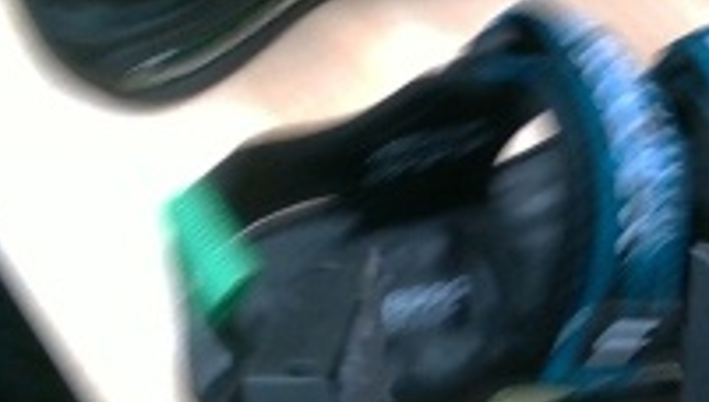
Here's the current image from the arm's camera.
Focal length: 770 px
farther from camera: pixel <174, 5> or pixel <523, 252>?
pixel <174, 5>
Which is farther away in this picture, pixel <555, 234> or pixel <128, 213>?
pixel <128, 213>
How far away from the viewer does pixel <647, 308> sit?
13.4 cm
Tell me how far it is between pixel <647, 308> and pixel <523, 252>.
2.7 cm
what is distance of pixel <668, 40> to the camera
22.0 cm
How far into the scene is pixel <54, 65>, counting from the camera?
23.6 cm
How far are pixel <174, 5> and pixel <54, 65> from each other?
4.1 cm
